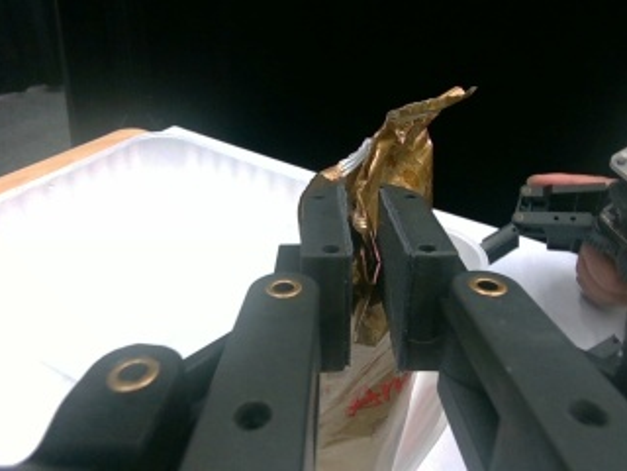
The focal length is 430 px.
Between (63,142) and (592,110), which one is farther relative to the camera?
(63,142)

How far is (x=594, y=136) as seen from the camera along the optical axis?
2.827 ft

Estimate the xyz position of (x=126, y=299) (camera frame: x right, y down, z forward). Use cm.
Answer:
(-12.4, 4.2, 28.7)

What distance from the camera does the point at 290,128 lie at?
1227mm

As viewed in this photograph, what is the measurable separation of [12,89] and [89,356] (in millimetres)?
2451

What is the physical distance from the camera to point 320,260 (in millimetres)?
81

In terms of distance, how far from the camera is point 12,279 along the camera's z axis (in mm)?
227

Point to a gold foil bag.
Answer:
(398, 148)

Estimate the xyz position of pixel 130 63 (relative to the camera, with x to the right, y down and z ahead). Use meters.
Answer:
(-0.547, -0.514, 1.295)

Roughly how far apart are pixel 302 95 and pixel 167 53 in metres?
0.468

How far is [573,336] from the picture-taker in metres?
0.314

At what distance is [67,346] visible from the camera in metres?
0.214

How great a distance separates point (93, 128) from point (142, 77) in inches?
8.59

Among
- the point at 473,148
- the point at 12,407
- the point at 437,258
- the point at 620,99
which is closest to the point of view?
the point at 437,258

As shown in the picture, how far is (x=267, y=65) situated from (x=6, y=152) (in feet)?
3.992

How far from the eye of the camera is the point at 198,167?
0.407m

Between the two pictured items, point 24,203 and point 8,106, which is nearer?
point 24,203

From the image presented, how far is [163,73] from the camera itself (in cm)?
134.5
